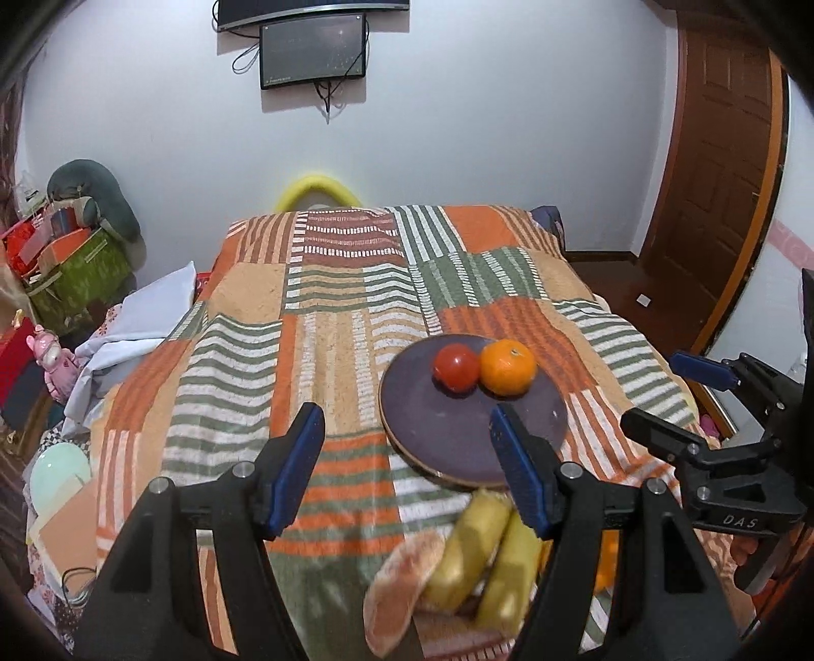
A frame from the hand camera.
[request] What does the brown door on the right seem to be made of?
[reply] It seems to be made of wood.
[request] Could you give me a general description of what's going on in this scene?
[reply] A black gripper with blue pads reaches over a surface covered by a striped patchwork cloth, where a dark plate holds a tomato and an orange and more food-like items lie closer to the camera. Another black gripper comes in from the right. Behind are a pale wall with a dark screen mounted on it, a brown door, and a pile of assorted belongings on the left.
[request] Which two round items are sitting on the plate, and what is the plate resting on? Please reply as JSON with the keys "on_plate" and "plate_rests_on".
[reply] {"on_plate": ["red tomato", "orange fruit"], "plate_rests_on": "striped patchwork cloth"}
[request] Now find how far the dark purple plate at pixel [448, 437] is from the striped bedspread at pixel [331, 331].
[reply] 204 mm
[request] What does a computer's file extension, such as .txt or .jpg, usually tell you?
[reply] It usually indicates what type of file it is, which helps the computer choose a program to open it.
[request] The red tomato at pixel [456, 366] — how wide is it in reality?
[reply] 50 mm
